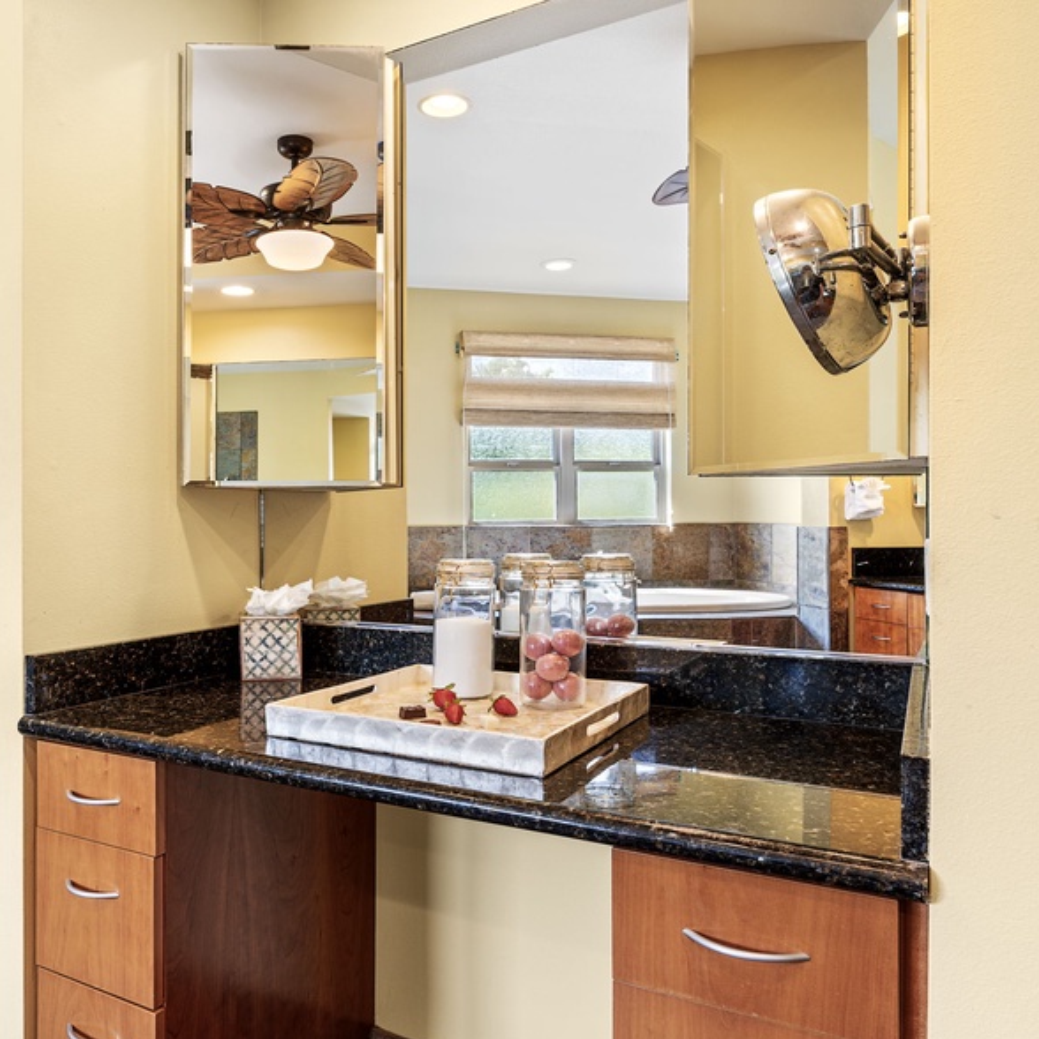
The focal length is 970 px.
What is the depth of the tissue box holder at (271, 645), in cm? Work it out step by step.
Edges: (270, 615), (270, 682)
Real size ~ 13.6 cm
Size in pixels = 682 - 615 = 67 px
Depth = focal length * real size / size in pixels = 970 * 13.6 / 67 = 196.9 cm
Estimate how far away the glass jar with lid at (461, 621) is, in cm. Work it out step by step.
Edges: (464, 559), (464, 700)
Real size ~ 24.2 cm
Size in pixels = 700 - 559 = 141 px
Depth = focal length * real size / size in pixels = 970 * 24.2 / 141 = 166.5 cm
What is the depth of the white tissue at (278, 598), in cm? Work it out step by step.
Edges: (245, 604), (310, 596)
Real size ~ 13.5 cm
Size in pixels = sqrt((310 - 245)**2 + (604 - 596)**2) = 65 px
Depth = focal length * real size / size in pixels = 970 * 13.5 / 65 = 201.5 cm
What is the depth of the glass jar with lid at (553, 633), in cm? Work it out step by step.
Edges: (554, 560), (552, 708)
Real size ~ 24.1 cm
Size in pixels = sqrt((554 - 552)**2 + (708 - 560)**2) = 148 px
Depth = focal length * real size / size in pixels = 970 * 24.1 / 148 = 158.0 cm
